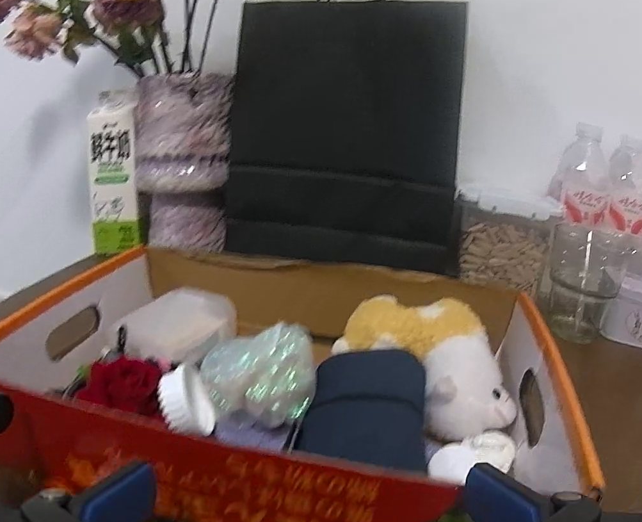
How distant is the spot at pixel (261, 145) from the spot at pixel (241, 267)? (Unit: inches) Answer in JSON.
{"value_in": 7.3}
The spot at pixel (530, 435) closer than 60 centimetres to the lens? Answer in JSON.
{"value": true}
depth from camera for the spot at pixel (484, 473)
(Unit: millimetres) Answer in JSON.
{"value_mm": 112}
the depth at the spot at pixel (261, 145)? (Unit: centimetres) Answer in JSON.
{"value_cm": 53.0}
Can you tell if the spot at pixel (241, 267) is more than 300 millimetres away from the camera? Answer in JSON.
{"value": true}
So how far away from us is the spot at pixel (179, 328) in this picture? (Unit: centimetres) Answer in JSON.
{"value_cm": 33.7}
